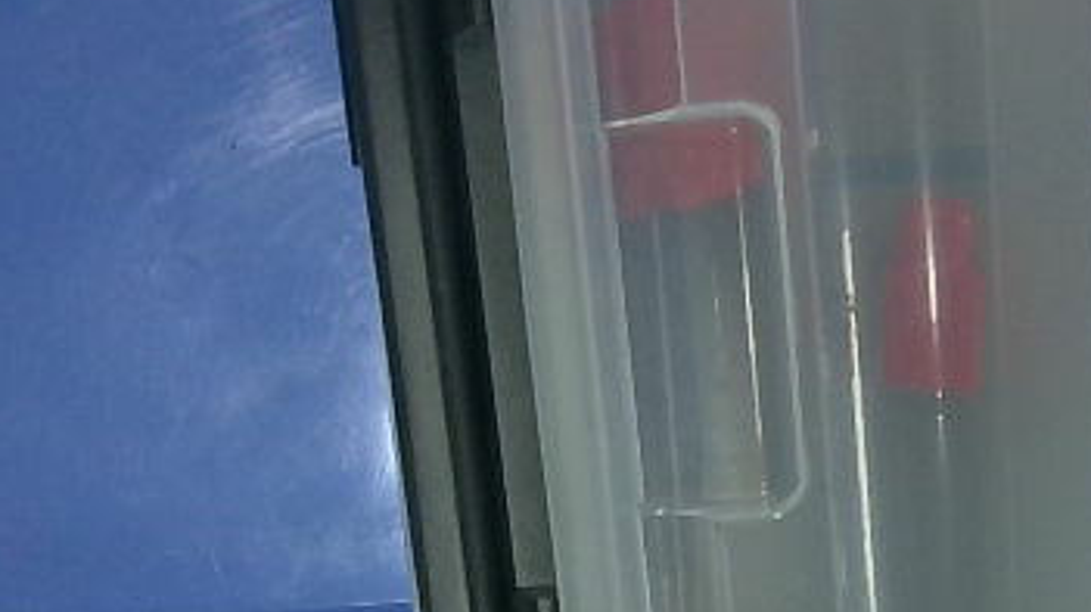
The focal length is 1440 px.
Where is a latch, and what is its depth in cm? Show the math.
Position in the image: (442, 293)
Opposite edges: (379, 312), (521, 294)
Size in the image = √((521 − 379)² + (312 − 294)²) = 143 px
True size ≈ 2.8 cm
Depth = focal length × true size / size in the image = 1440 × 2.8 / 143 = 28.2 cm
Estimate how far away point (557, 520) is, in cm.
30.0
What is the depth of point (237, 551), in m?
0.477
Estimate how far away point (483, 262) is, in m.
0.288
